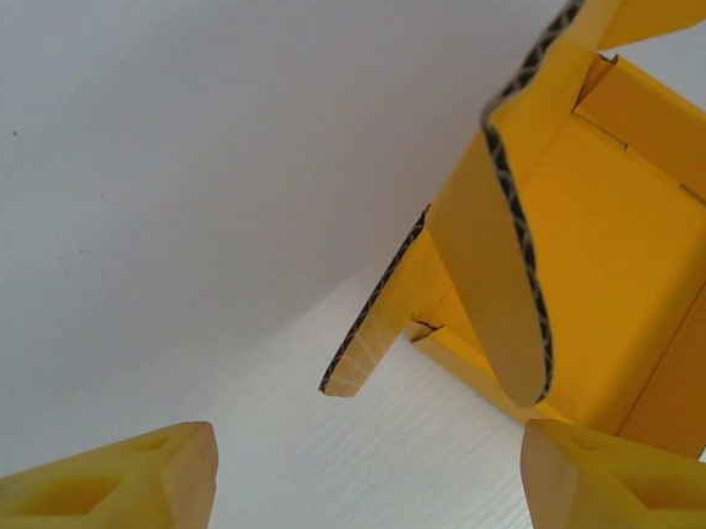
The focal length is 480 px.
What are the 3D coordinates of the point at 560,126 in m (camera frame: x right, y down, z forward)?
(0.100, -0.067, 0.231)

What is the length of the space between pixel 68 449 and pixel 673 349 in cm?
27.1

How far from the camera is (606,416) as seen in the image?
210mm

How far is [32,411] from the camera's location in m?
0.203

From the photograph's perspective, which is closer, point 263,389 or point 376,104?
point 263,389

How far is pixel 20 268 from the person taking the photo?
0.214 meters

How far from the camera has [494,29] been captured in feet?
0.832

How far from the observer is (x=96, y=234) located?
0.720ft

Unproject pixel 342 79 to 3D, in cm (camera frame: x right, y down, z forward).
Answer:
(-0.6, -9.3, 24.2)

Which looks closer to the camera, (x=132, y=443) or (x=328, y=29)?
(x=132, y=443)

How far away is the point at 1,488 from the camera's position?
65mm

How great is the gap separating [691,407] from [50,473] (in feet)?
0.725

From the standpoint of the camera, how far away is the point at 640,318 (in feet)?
0.726

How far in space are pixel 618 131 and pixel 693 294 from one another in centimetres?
8.5

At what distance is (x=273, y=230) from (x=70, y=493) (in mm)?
164

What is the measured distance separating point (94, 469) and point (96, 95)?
0.708 feet

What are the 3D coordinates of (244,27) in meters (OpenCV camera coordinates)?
(-0.056, -0.121, 0.244)

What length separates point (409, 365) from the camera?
0.708 ft

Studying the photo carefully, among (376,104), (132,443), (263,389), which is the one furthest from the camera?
(376,104)

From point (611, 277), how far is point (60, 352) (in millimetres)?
254

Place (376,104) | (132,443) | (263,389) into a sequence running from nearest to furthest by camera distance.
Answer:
(132,443), (263,389), (376,104)

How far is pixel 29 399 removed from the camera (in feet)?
0.669

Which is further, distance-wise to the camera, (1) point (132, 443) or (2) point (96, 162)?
(2) point (96, 162)
